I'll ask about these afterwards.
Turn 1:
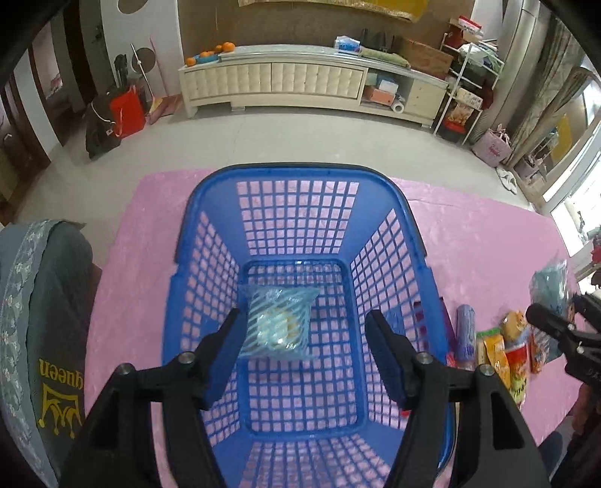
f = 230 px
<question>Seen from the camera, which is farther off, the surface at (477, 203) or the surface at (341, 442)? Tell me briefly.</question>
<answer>the surface at (477, 203)</answer>
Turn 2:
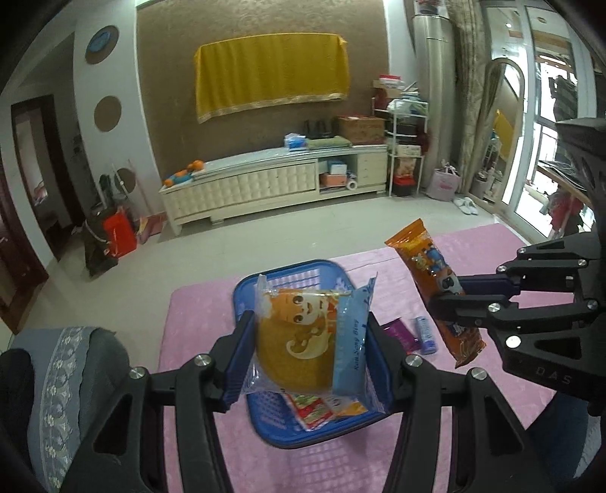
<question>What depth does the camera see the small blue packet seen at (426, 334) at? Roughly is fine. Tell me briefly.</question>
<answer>Approximately 363 millimeters.</answer>
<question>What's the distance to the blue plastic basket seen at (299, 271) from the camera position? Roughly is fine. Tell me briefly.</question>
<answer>372 millimeters.</answer>
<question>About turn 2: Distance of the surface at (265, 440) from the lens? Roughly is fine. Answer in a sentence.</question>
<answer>It's about 173 millimeters away.</answer>
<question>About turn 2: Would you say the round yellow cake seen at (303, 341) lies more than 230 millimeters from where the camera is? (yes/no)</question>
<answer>no</answer>
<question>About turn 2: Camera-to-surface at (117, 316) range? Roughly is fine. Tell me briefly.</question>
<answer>960 millimeters or so.</answer>
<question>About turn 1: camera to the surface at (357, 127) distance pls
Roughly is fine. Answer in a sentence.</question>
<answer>Its depth is about 1198 millimeters.</answer>
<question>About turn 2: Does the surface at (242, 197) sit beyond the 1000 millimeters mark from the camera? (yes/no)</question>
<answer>yes</answer>
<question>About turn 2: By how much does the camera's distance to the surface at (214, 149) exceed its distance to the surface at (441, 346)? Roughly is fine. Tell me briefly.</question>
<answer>Estimated 1203 millimeters.</answer>
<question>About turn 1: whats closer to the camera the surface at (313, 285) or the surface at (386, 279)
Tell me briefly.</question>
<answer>The surface at (386, 279), I think.</answer>
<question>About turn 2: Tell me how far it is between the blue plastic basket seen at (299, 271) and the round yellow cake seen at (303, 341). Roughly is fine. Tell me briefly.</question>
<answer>roughly 274 millimeters</answer>
